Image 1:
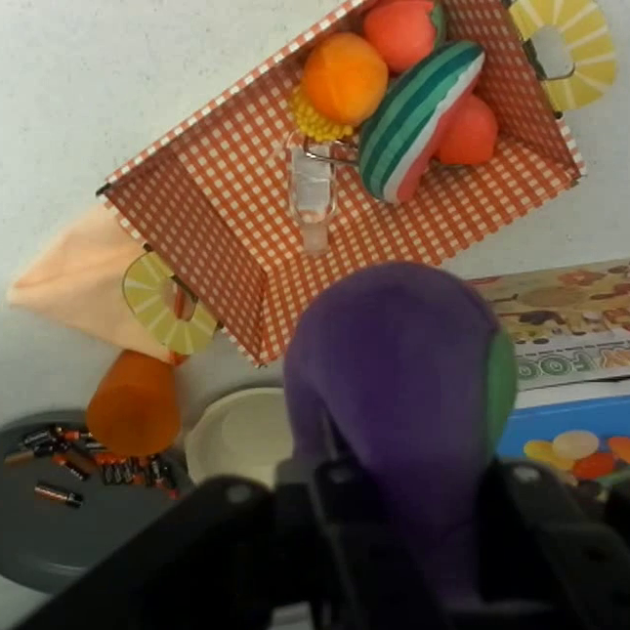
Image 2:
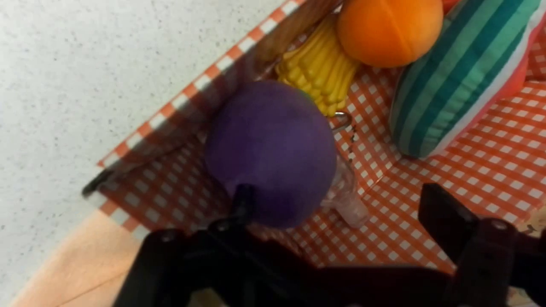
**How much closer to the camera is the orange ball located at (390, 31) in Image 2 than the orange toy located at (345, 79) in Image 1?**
29.0 cm

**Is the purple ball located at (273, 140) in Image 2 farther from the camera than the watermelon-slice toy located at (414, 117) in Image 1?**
nope

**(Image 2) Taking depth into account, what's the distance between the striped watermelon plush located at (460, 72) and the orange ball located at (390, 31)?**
approximately 5.0 cm

